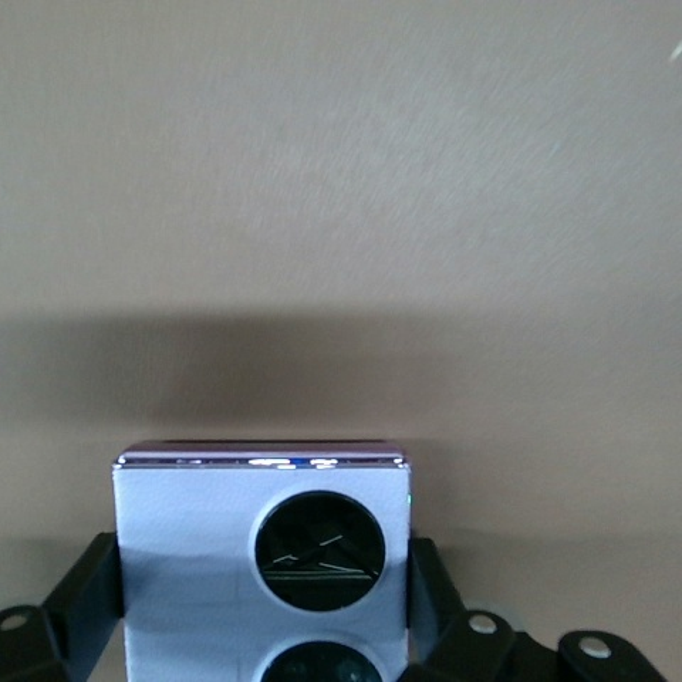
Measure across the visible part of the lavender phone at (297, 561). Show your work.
Actual size ≈ 7.0 cm
Edge pixels: (121, 561), (405, 561)
Size in pixels = 405 - 121 = 284 px
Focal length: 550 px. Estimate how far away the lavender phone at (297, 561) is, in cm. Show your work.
Distance = focal length · actual size / size in pixels = 550 · 7.0 / 284 = 13.6 cm
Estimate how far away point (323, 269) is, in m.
0.14
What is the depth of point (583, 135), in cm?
13.6
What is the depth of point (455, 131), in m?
0.14
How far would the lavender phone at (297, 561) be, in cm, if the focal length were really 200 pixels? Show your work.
Distance = focal length · actual size / size in pixels = 200 · 7.0 / 284 = 4.9 cm
